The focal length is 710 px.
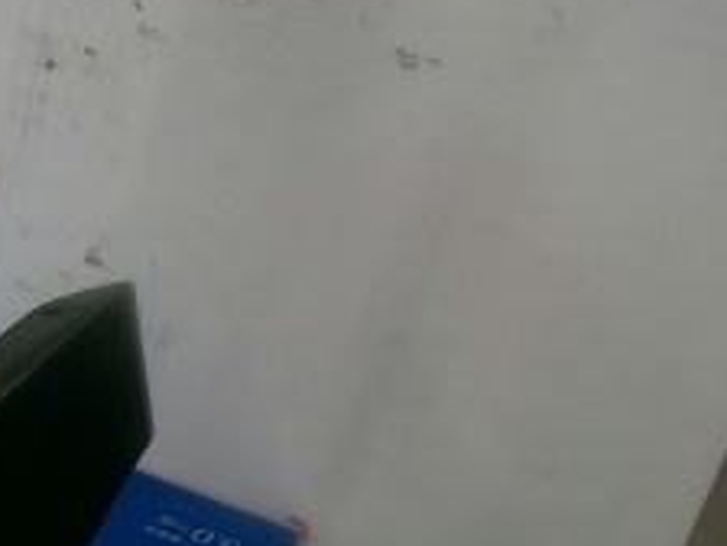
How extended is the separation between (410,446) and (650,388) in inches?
3.71

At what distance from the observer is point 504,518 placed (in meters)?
0.275

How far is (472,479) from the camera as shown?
274 mm

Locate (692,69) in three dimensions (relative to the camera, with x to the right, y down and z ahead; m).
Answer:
(0.116, -0.072, 0.247)

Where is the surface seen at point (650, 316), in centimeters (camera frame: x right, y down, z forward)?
(10.7, 1.6, 25.8)

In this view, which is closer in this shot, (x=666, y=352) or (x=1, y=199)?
(x=666, y=352)

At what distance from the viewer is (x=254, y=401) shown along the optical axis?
28.1 centimetres

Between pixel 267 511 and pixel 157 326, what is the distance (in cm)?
8.7

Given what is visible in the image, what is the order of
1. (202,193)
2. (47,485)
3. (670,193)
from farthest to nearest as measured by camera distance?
(202,193) → (670,193) → (47,485)

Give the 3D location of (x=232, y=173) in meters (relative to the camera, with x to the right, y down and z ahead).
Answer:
(-0.050, -0.038, 0.271)

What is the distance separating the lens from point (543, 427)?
10.56 inches

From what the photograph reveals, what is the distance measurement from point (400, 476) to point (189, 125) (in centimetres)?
15.9

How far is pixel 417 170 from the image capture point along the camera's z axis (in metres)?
0.262

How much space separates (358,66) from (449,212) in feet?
0.207

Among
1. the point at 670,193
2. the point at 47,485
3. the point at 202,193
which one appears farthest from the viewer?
the point at 202,193

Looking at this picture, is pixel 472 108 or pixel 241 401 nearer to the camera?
pixel 472 108

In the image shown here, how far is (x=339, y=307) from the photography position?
0.272m

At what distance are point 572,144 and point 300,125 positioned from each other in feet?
0.329

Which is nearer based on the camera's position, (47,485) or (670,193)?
(47,485)

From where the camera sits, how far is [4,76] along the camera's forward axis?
0.911 feet

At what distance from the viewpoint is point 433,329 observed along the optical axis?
26.9 cm

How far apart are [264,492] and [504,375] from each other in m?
0.108

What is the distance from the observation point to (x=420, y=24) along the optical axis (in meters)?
0.256
